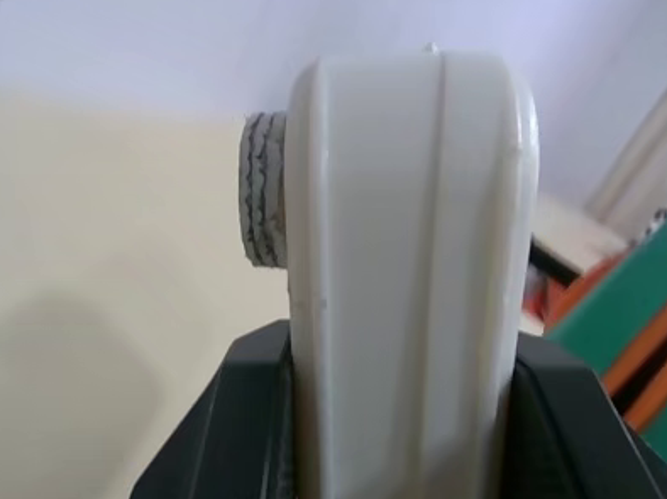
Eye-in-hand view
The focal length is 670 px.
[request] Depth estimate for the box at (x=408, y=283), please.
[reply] Around 7.2 centimeters.
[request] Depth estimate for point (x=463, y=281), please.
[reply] Around 7.2 centimeters.
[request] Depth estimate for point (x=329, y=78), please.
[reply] Around 7.6 centimeters.
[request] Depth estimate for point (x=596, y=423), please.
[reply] Around 6.5 centimeters.
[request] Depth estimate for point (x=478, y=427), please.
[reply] Around 7.3 centimeters.
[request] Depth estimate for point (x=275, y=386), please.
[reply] Around 7.1 centimeters.
